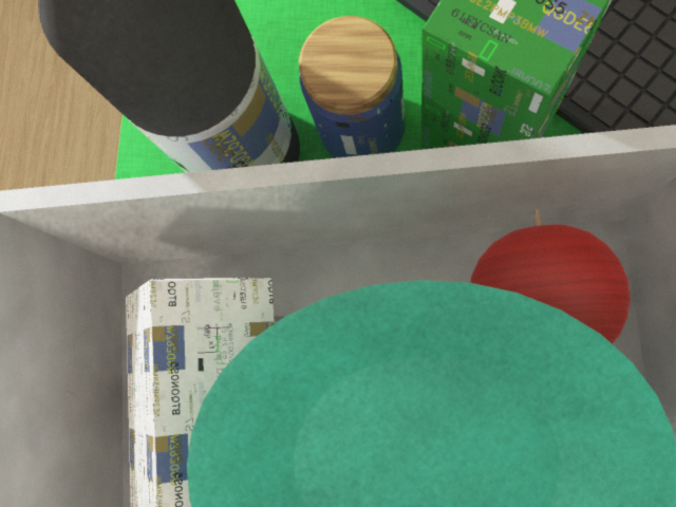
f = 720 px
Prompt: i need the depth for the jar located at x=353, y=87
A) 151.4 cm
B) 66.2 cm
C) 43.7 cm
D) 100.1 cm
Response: C)

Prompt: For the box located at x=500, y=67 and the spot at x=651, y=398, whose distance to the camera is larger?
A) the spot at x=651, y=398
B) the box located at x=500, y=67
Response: B)

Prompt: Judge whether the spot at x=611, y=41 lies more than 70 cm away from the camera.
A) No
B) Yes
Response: A)

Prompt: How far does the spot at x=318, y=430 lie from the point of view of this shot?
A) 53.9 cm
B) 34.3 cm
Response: B)

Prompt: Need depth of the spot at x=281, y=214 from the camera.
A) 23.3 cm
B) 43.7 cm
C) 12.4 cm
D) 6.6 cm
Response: B)

